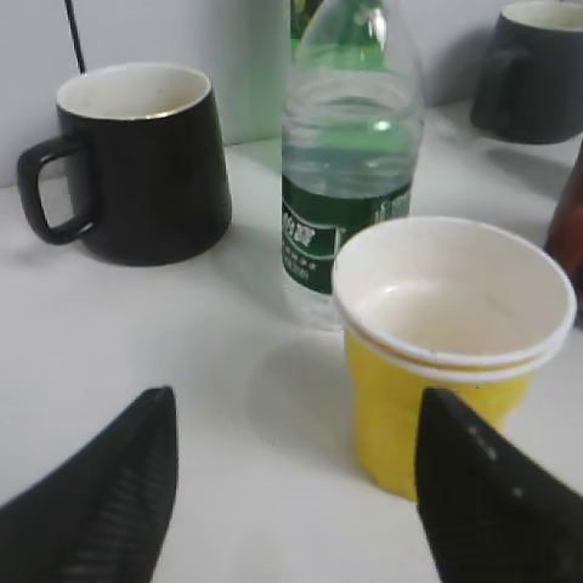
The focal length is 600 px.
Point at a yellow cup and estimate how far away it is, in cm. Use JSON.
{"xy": [453, 304], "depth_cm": 21.8}
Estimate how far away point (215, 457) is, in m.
0.229
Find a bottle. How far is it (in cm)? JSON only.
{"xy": [352, 103], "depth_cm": 22.6}
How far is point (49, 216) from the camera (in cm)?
37.6
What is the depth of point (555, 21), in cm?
45.0
